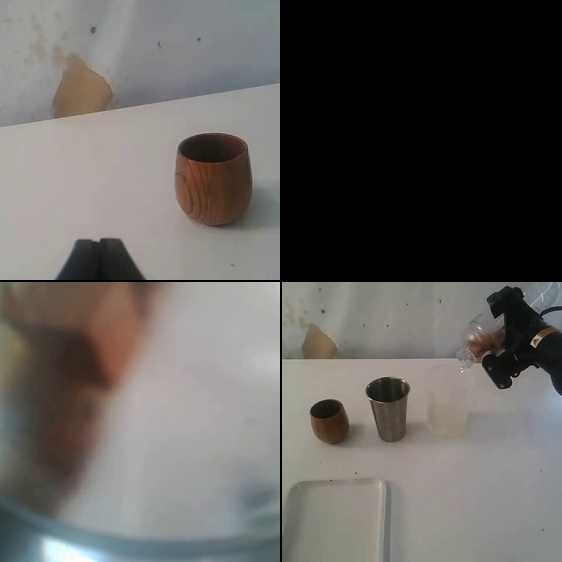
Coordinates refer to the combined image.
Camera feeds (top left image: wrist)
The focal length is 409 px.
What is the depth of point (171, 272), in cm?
36.8
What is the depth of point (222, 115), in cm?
64.8
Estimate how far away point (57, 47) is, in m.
0.711
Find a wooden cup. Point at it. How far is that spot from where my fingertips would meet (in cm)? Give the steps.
Where the fingertips would meet: pixel (96, 261), depth ~ 12.0 cm
Wooden cup: pixel (213, 179), depth ~ 37.7 cm
Forward = object depth - fingertip depth = 37.7 - 12.0 = 25.7 cm
Right of the fingertips ~ 11.1 cm
Down from the fingertips ~ -0.7 cm
Total distance = sqrt(forward**2 + right**2 + down**2) = sqrt(25.7**2 + 11.1**2 + (-0.7)**2) = 28.0 cm
